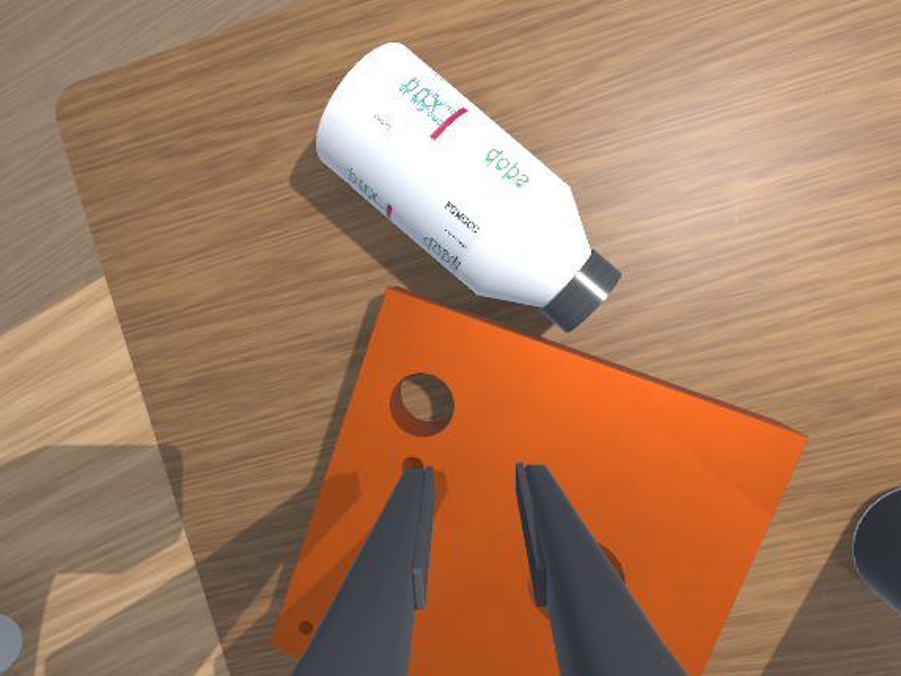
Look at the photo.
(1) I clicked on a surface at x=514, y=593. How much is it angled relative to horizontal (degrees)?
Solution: 0
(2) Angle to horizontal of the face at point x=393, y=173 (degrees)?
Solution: 28
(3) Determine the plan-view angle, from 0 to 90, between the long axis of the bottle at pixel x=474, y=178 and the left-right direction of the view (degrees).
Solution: 40
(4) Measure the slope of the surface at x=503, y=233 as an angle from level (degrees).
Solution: 8
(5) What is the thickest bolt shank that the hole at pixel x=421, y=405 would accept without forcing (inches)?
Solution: 1.0
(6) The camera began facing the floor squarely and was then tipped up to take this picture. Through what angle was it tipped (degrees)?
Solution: 9
